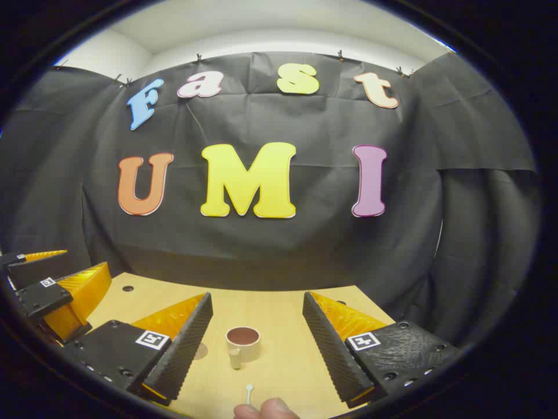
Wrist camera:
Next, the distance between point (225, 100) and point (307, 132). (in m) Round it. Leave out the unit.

0.41

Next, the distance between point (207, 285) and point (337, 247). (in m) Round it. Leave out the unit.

0.56

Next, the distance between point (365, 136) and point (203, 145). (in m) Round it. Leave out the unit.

0.68

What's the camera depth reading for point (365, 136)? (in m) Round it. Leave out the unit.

0.69

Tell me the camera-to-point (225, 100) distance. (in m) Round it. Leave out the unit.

0.68

